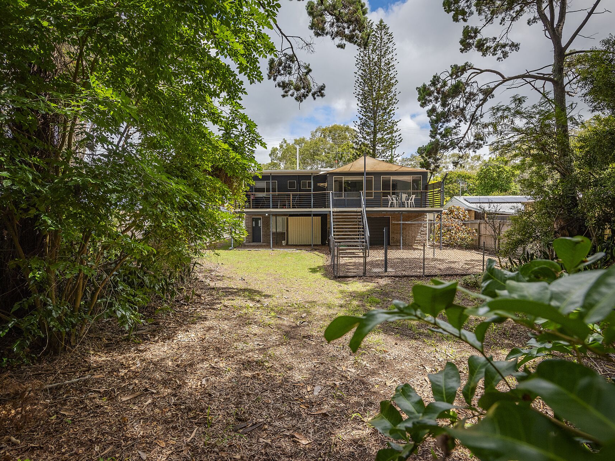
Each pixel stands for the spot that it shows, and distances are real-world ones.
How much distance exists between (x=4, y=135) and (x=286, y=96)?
7.41 metres

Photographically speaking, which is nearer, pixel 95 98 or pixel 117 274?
pixel 95 98

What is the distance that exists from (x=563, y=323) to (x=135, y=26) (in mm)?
3316

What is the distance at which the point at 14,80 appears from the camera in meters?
2.38

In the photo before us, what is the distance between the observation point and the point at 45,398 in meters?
2.60

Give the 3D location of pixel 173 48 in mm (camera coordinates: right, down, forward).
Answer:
(-1218, -1654, 2760)

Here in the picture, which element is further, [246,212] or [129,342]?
[246,212]

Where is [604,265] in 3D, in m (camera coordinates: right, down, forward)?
(5.15, 0.61, 5.35)

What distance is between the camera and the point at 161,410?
261cm

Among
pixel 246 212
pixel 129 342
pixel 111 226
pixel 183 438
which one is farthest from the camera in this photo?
pixel 246 212

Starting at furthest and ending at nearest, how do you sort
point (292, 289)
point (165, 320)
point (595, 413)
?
point (292, 289)
point (165, 320)
point (595, 413)

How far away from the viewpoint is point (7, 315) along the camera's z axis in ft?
10.6

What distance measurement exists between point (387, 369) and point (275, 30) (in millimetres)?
6752

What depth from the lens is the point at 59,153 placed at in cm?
272

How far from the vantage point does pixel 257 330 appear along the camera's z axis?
14.8ft

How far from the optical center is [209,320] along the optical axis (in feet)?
16.1

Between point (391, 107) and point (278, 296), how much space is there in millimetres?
21072

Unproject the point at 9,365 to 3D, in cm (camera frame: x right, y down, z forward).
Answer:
(-292, 133, 295)

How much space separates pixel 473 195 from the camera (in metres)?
32.6

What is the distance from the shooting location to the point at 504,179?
29.4 metres

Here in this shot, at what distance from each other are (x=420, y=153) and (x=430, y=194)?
5348 millimetres

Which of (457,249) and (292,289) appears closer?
(292,289)

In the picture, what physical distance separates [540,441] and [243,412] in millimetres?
2816
